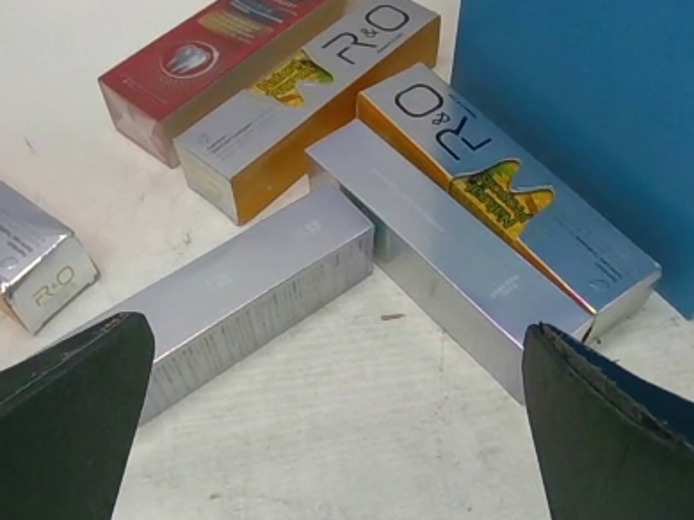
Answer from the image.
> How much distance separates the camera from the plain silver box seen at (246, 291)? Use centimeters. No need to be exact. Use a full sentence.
The distance between the lens and the plain silver box seen at (246, 291) is 33 cm.
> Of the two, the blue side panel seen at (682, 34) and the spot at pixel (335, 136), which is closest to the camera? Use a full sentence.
Weighing the blue side panel seen at (682, 34) against the spot at pixel (335, 136) for camera distance, the nearer is the blue side panel seen at (682, 34).
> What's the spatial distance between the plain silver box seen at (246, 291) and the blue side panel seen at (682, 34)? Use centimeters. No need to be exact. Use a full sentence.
A string stretched from the plain silver box seen at (246, 291) to the blue side panel seen at (682, 34) would measure 22 cm.
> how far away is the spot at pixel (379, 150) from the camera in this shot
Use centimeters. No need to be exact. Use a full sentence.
Relative to the camera, the spot at pixel (379, 150) sits at a depth of 38 cm.
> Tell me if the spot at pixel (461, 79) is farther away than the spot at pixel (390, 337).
Yes
